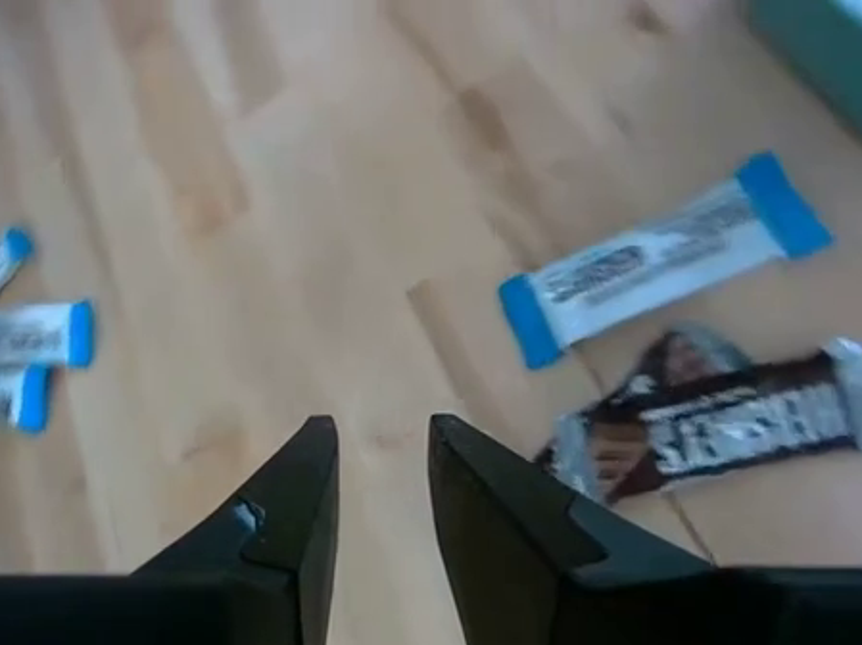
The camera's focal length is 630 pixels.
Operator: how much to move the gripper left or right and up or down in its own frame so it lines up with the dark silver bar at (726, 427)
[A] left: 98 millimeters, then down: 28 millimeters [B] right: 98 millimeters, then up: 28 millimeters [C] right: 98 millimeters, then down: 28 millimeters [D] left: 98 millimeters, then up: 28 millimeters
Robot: C
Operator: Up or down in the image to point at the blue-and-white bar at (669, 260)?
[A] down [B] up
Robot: B
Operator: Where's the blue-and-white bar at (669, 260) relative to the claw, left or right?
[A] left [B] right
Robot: B
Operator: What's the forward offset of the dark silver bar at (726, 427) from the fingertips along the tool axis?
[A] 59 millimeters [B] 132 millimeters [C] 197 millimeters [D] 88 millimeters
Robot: A
